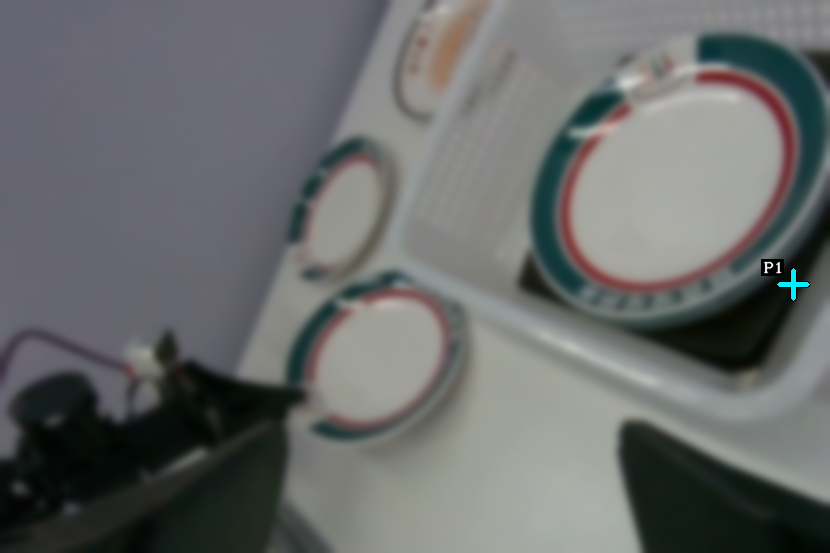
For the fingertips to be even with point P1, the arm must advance 0.15 meters.
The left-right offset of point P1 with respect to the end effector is 0.19 meters to the right.
